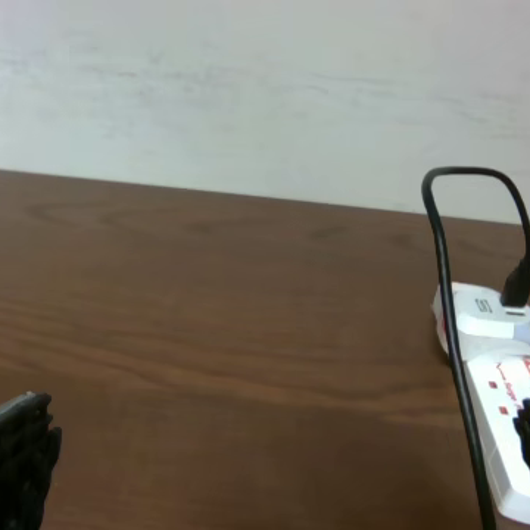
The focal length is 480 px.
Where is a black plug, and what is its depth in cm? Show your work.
Pixel: (518, 286)
Endpoints: (511, 307), (527, 259)
Size in the image = √((527 − 511)² + (307 − 259)²) = 51 px
True size ≈ 3.6 cm
Distance from the camera = focal length × true size / size in the image = 480 × 3.6 / 51 = 33.9 cm
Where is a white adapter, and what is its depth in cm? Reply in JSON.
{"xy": [502, 331], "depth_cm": 32.0}
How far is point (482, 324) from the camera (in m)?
0.319
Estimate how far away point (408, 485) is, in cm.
26.8
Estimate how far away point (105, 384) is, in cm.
32.0
